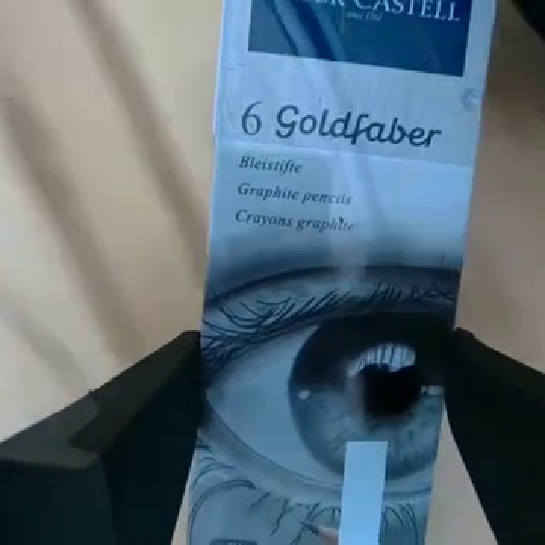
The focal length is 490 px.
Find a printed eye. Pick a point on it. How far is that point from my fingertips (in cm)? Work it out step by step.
Where the fingertips would meet: at (329, 355), depth ≈ 10.9 cm
Printed eye: at (327, 338), depth ≈ 9.5 cm
Ahead = object depth − fingertip depth = 9.5 − 10.9 = -1.4 cm
Right of the fingertips ≈ -0.2 cm
Down from the fingertips ≈ -0.6 cm
Total distance = √(ahead² + right² + down²) = √((-1.4)² + (-0.2)² + (-0.6)²) = 1.5 cm
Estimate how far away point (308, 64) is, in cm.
9.1
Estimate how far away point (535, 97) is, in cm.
13.2
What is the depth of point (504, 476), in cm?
8.1
